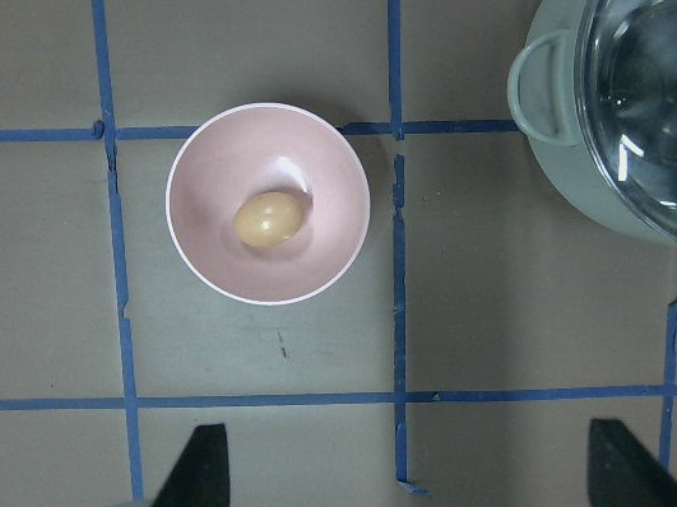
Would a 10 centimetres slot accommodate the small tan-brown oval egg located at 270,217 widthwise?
Yes.
